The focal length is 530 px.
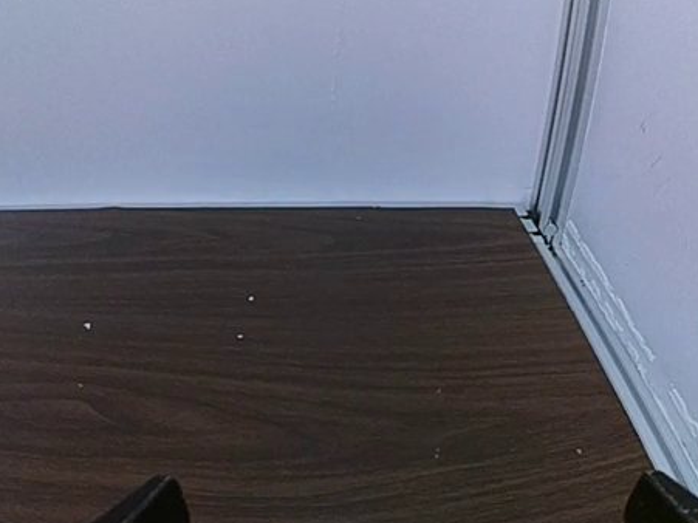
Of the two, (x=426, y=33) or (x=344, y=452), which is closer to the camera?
(x=344, y=452)

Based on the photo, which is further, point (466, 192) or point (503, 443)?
point (466, 192)

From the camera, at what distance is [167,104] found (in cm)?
42.8

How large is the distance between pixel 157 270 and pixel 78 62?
209 mm

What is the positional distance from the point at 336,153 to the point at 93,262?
225 mm

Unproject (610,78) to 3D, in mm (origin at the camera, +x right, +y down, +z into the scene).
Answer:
(214, -151, 377)

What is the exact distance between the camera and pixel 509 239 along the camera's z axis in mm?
416

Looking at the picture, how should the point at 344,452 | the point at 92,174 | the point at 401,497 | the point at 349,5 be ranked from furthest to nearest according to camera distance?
the point at 92,174 → the point at 349,5 → the point at 344,452 → the point at 401,497

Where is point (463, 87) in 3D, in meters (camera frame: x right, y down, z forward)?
(0.097, -0.150, 0.427)

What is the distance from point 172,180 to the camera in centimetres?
46.2

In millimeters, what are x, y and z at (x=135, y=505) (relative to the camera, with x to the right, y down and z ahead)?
(-39, 44, 83)

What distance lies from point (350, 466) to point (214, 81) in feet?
1.076

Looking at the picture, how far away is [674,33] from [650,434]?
26.2cm

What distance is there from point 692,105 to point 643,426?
20.4cm

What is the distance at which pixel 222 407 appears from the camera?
269mm

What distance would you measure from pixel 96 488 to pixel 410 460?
15.5cm

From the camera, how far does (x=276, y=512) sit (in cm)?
21.8

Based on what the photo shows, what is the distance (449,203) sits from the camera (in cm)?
47.8

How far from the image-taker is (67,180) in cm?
45.8

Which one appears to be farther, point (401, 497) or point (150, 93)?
point (150, 93)

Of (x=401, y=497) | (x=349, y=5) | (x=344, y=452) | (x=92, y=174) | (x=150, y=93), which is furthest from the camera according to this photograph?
(x=92, y=174)

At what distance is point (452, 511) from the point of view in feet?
0.715

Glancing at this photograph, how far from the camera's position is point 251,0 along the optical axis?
0.386 m
